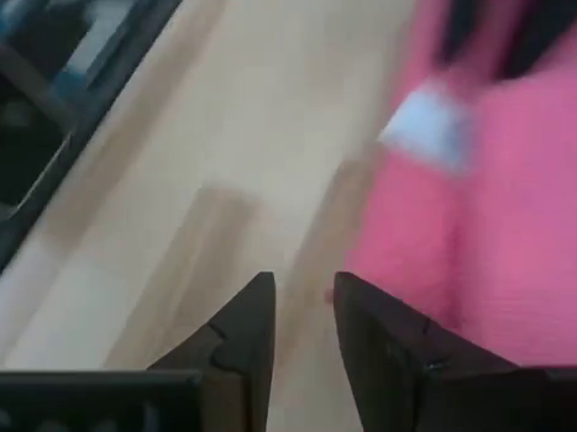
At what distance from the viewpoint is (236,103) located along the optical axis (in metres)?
0.16

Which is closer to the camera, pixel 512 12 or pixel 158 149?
pixel 512 12

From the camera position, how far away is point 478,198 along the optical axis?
0.426 feet

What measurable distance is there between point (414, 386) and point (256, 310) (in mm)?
32

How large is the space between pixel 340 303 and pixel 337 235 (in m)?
0.04

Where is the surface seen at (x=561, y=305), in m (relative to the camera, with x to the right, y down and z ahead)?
(0.077, 0.025, 0.117)

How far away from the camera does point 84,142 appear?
0.497 ft

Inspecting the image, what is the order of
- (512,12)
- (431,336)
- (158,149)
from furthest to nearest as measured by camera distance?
(158,149)
(512,12)
(431,336)

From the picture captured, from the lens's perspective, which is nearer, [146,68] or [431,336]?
[431,336]

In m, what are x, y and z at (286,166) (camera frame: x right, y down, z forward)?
(-0.001, -0.018, 0.147)

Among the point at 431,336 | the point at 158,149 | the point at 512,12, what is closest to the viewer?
the point at 431,336

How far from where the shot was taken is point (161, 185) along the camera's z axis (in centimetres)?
14.9

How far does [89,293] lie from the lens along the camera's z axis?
136mm

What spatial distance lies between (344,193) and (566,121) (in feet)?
0.24

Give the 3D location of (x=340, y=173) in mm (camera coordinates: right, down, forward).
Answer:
(18, -15, 144)

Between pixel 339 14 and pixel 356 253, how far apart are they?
0.11 meters

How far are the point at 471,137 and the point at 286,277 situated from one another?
7.6 centimetres

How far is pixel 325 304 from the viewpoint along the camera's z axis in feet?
0.42

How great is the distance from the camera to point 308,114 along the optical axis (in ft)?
0.51

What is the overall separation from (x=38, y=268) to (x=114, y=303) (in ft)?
0.11

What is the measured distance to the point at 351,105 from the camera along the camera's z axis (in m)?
0.15

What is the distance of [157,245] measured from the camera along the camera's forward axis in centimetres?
14.1
